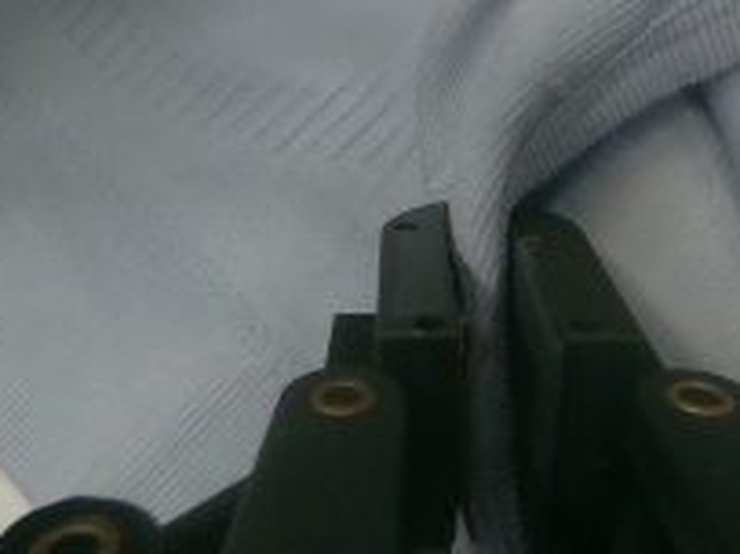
[request] Can you see the ribbed cloth? Return a boolean.
[reply] true
[request] depth from camera for the spot at (300,282)
(Unit: cm) Roughly is fine. Digits only.
[reply] 14
[request] distance from the spot at (89,162) to the spot at (118,184) (cm)? Roughly is fine. Digits only.
[reply] 1
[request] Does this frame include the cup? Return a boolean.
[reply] false
